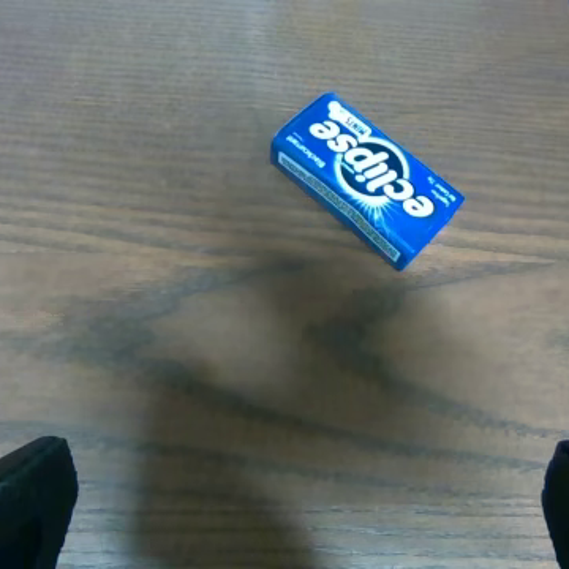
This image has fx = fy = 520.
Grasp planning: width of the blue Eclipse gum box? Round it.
Around 4 centimetres
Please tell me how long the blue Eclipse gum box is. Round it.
Around 8 centimetres
